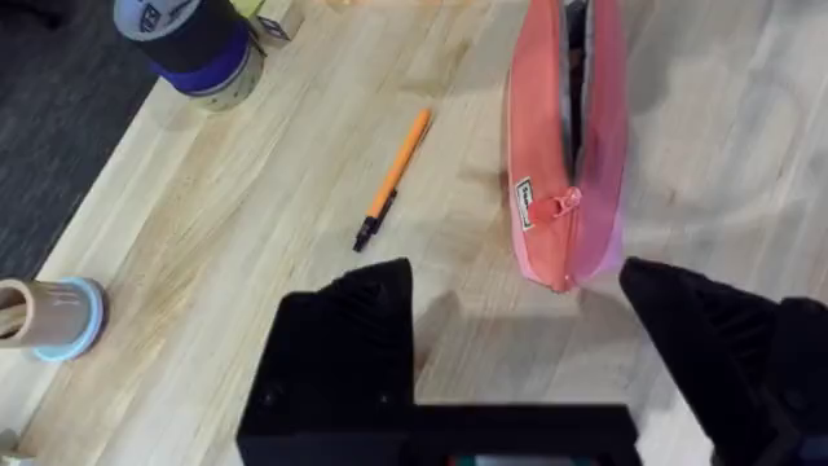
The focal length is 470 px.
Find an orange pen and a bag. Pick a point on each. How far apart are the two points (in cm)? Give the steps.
Orange pen: at (383, 199), depth ~ 41.6 cm
Bag: at (567, 86), depth ~ 31.8 cm
Gap in the image plane ~ 14.7 cm
Depth gap = 41.6 - 31.8 = 9.8 cm
Straight-line distance = sqrt(gap in the image plane**2 + depth gap**2) = sqrt(14.7**2 + 9.8**2) = 17.7 cm
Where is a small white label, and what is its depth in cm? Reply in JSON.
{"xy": [524, 187], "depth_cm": 35.1}
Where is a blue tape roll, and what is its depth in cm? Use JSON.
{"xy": [194, 82], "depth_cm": 45.5}
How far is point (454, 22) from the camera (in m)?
0.46
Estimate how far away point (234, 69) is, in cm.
46.3
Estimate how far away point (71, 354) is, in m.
0.44
